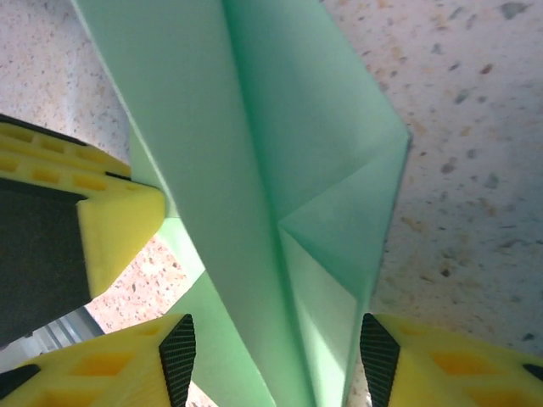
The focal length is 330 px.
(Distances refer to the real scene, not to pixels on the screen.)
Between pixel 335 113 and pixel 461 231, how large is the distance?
0.153 feet

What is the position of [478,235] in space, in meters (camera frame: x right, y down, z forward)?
(0.050, 0.007, 0.080)

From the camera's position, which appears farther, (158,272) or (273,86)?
(158,272)

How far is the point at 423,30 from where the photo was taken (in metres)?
0.079

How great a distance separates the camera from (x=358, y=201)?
3.86 inches

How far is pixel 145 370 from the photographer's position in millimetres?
62

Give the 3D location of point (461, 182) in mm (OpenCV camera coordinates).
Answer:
(46, -6, 81)

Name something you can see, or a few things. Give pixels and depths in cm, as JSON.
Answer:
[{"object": "plane", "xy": [254, 153], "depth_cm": 11.3}, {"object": "counter", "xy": [475, 127], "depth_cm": 7.7}]

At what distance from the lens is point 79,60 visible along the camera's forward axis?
185 mm

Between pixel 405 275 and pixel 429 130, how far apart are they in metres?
0.040

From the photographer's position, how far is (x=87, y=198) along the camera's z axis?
0.311 feet

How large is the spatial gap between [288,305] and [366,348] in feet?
0.119

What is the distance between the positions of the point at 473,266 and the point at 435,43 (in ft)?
0.181

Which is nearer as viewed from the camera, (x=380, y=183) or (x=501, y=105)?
(x=501, y=105)

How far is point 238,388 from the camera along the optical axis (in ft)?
0.430

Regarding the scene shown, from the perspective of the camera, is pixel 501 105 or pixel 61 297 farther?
pixel 61 297

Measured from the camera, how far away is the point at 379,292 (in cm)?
9.9

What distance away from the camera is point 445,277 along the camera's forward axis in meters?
0.087
